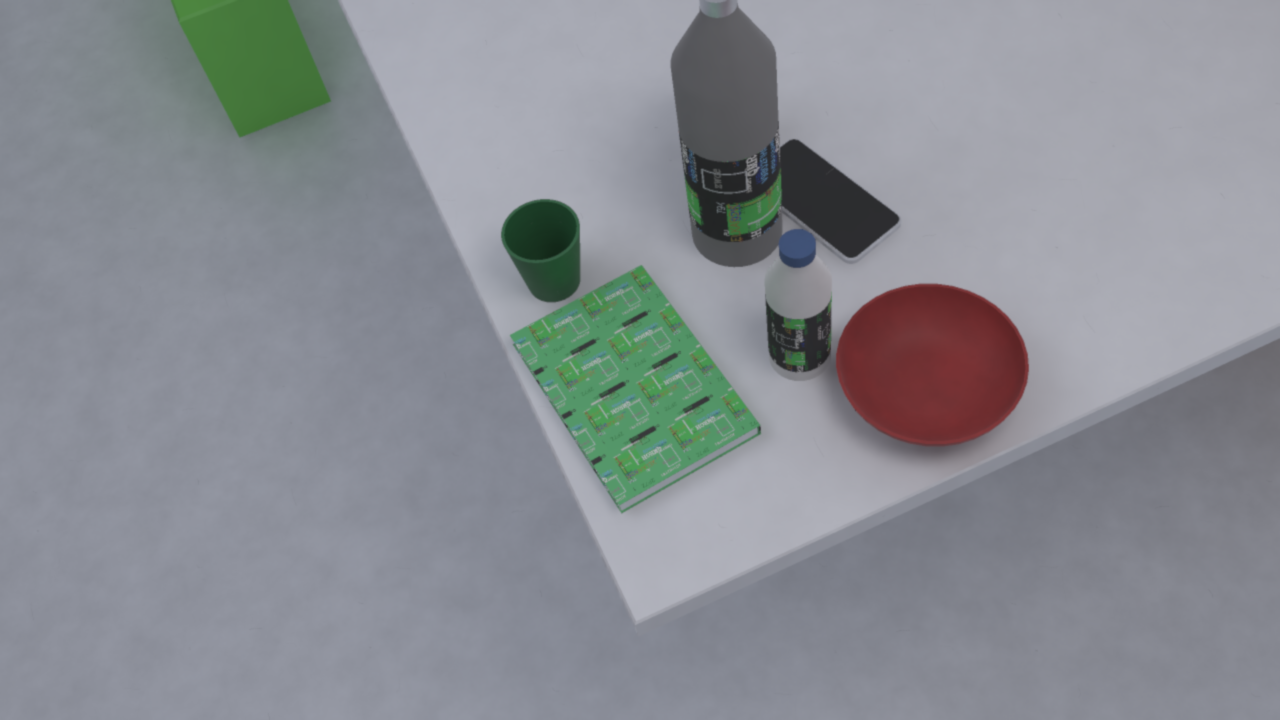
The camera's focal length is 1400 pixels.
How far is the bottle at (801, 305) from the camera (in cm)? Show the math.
Actual size ≈ 5.4 cm
Edges: (766, 305), (831, 305)
Size in pixels = 831 - 766 = 65 px
Depth = focal length × actual size / size in pixels = 1400 × 5.4 / 65 = 116.3 cm
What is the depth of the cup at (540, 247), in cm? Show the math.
Actual size ≈ 9.4 cm
Edges: (539, 199), (542, 300)
Size in pixels = √((542 - 539)² + (300 - 199)²) = 101 px
Depth = focal length × actual size / size in pixels = 1400 × 9.4 / 101 = 130.3 cm
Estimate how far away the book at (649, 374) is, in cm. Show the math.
Actual size ≈ 14.3 cm
Edges: (567, 428), (699, 343)
Size in pixels = √((699 - 567)² + (428 - 343)²) = 157 px
Depth = focal length × actual size / size in pixels = 1400 × 14.3 / 157 = 127.5 cm
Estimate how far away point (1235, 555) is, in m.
1.770
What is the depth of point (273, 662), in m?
1.834
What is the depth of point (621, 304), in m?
1.306
